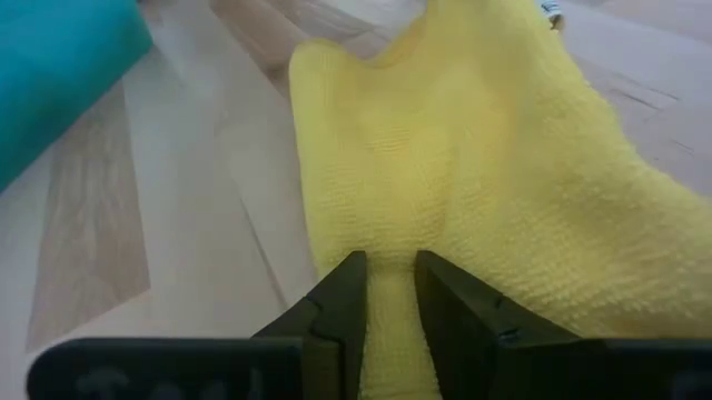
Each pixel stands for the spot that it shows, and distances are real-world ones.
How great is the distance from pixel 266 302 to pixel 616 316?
3.77 inches

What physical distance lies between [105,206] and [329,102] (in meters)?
0.11

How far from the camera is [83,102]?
0.725 feet

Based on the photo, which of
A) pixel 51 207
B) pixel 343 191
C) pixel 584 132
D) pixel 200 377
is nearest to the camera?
pixel 200 377

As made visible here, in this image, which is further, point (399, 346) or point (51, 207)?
point (51, 207)

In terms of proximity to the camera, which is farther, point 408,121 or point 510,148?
point 408,121

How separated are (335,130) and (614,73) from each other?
0.410 ft

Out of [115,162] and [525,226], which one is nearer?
[525,226]

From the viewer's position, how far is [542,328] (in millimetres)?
61

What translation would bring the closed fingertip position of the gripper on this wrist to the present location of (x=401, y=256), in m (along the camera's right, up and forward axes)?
(0.003, 0.002, 0.000)

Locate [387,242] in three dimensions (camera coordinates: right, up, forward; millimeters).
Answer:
(10, -13, 112)

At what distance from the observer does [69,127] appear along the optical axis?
21.3 cm

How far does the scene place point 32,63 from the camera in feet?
0.65

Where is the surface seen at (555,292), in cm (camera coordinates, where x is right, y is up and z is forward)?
(5.0, -2.3, 9.1)

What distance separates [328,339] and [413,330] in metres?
0.05

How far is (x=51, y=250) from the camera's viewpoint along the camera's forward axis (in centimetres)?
14.8

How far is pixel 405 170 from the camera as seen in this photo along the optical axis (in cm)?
12.9

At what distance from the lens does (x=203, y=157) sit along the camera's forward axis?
0.557 ft

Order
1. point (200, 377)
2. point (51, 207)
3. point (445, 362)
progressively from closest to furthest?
point (200, 377) < point (445, 362) < point (51, 207)

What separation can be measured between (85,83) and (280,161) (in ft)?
0.52

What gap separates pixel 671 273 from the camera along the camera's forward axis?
8.2cm

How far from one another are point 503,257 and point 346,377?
0.196ft

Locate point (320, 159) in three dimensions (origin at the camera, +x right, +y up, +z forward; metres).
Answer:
(-0.013, 0.016, 0.134)

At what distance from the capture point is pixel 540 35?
12.1 cm

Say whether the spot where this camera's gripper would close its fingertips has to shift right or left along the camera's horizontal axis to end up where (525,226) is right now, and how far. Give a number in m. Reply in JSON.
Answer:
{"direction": "right", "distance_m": 0.038}

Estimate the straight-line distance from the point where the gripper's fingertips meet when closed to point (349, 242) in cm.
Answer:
1.4

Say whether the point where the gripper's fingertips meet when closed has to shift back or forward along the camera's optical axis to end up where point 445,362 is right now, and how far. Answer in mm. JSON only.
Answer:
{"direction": "back", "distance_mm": 27}
